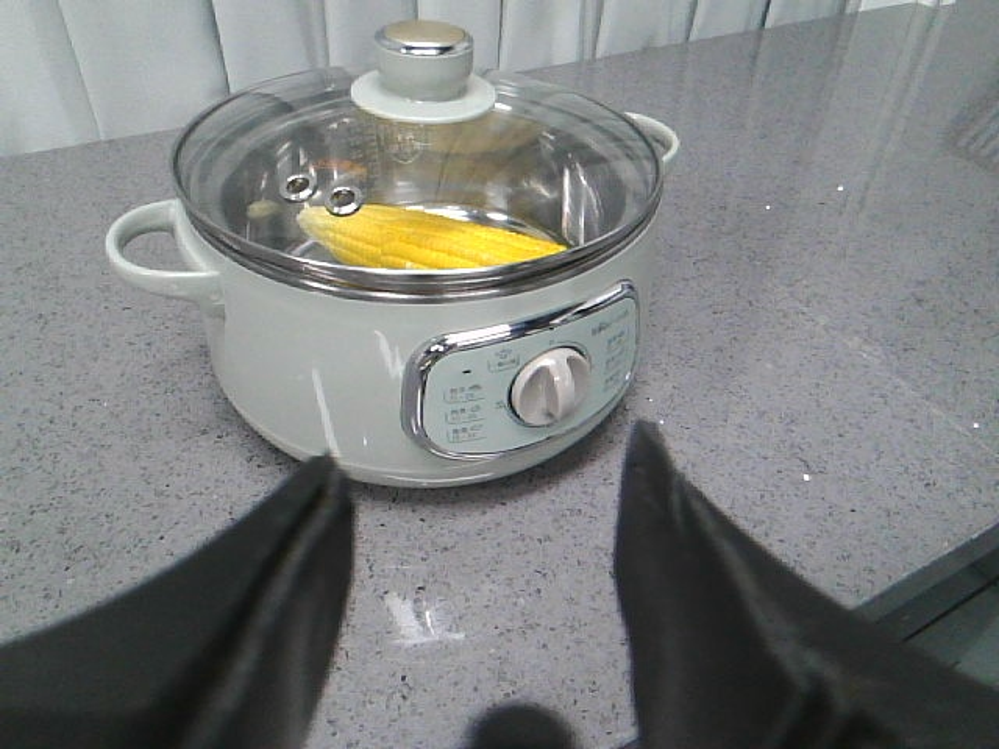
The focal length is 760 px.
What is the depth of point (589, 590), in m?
0.353
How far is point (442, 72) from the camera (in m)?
0.344
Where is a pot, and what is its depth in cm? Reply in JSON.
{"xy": [409, 312], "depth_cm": 30.0}
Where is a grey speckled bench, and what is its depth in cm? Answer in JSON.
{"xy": [843, 234], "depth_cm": 60.1}
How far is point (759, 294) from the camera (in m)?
0.536
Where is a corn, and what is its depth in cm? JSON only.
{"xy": [430, 237], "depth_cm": 41.0}
